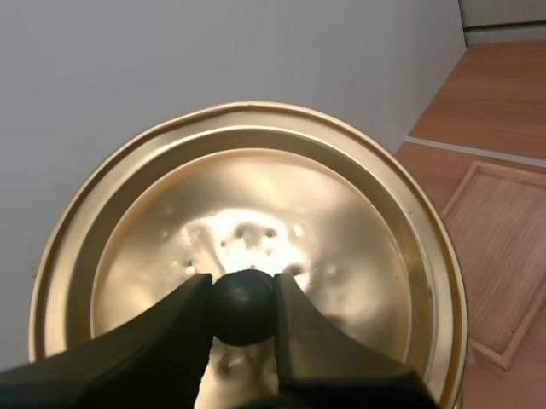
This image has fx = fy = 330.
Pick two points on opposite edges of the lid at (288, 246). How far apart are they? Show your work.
Actual span ~ 15.7 cm
Edge pixels: (60, 220), (457, 266)
Span in pixels = sqrt((457 - 60)**2 + (266 - 220)**2) = 400 px
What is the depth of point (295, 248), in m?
0.139
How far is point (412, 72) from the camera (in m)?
0.543
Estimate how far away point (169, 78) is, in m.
0.348
